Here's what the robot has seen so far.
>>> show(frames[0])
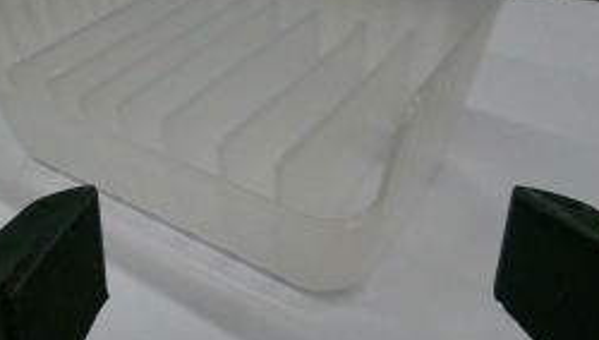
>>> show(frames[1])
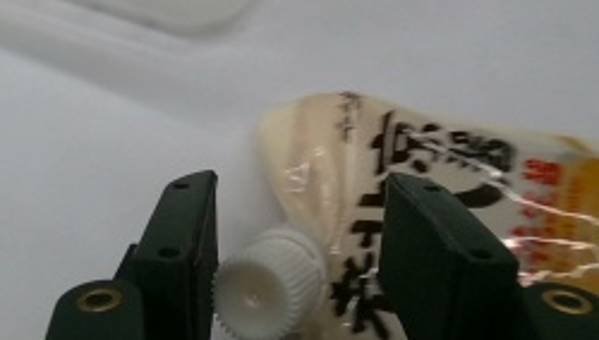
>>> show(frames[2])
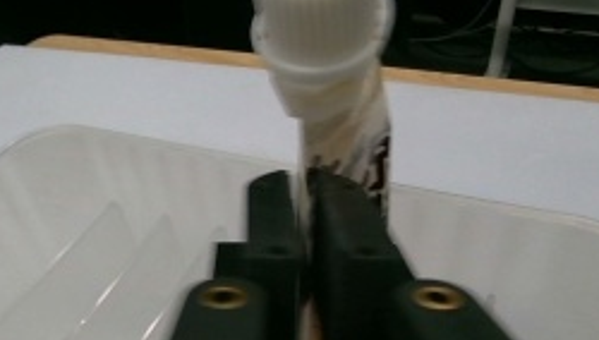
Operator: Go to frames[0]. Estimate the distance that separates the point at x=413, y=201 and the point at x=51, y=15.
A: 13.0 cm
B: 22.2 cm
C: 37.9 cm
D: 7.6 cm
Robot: B
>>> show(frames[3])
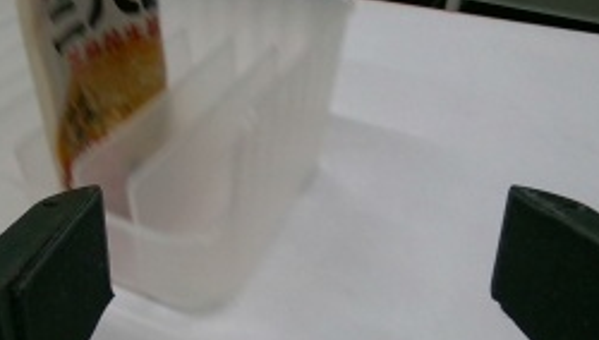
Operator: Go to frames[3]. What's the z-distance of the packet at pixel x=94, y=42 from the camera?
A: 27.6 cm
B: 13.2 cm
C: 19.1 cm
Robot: C
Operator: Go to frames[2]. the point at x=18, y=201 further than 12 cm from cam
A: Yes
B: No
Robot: A
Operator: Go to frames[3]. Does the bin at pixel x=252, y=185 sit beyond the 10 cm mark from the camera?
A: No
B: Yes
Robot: B
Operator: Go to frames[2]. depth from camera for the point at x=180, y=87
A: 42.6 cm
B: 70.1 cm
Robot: A
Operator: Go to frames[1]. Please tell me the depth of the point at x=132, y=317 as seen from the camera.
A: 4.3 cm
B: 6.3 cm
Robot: B
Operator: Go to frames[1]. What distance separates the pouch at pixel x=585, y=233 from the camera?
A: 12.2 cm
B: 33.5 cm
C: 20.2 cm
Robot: A
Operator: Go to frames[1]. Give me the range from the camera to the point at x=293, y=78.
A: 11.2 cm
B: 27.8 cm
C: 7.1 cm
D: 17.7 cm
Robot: D
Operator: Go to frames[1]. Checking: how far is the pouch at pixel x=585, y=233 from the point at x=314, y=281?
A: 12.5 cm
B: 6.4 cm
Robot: B
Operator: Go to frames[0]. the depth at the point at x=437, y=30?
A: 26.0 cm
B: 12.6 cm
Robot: A
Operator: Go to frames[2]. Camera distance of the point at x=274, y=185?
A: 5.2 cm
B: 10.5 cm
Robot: B
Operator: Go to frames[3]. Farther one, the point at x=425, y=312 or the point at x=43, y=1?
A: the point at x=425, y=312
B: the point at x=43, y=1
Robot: A
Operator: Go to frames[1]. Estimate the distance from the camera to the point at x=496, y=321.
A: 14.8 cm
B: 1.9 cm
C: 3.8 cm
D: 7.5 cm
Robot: D
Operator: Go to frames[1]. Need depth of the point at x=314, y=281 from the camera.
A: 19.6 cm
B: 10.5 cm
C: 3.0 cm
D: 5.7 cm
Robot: B
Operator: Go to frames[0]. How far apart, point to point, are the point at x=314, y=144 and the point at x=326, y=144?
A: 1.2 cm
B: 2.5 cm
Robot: A
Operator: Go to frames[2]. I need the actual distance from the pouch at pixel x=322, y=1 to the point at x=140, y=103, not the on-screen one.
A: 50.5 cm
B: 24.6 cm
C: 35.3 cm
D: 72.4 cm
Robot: C
